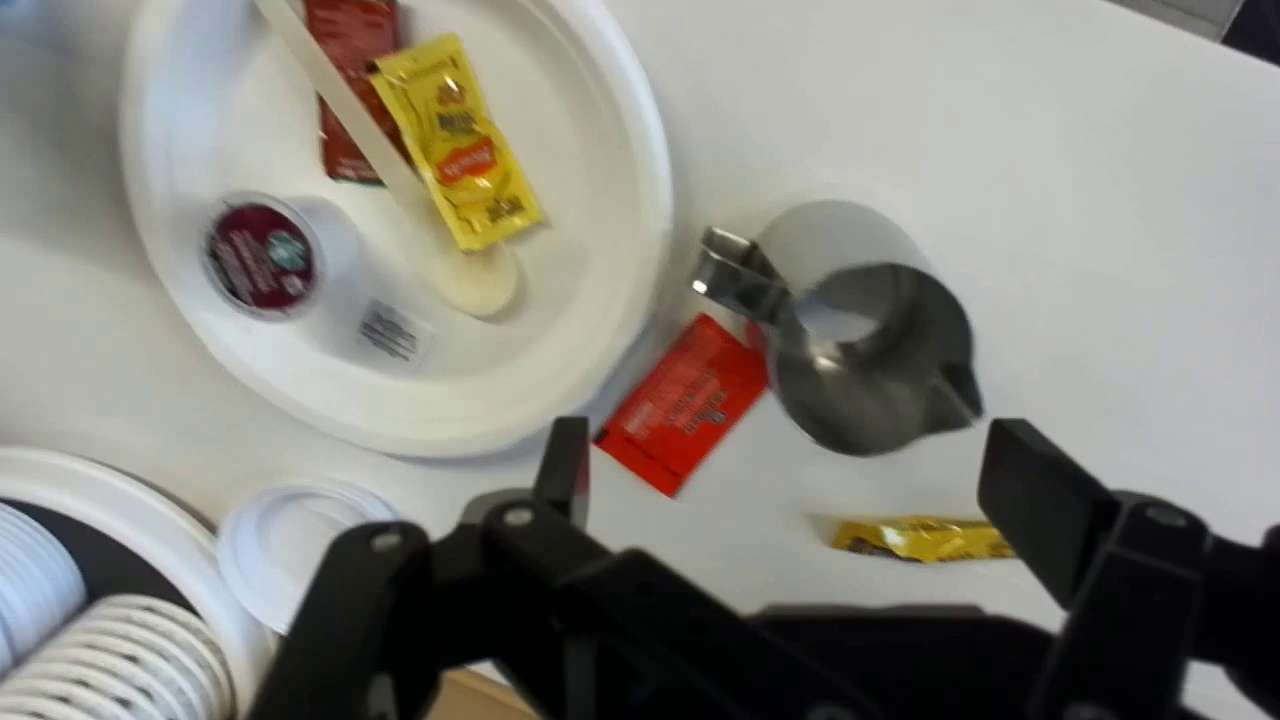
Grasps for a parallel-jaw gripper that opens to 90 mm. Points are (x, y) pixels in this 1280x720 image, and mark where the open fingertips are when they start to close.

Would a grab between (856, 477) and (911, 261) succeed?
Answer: No

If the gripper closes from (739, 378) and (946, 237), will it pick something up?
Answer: Yes

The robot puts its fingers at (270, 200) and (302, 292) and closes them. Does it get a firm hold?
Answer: No

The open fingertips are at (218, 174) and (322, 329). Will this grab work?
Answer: Yes

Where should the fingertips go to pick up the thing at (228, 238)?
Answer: [[236, 162], [338, 323]]

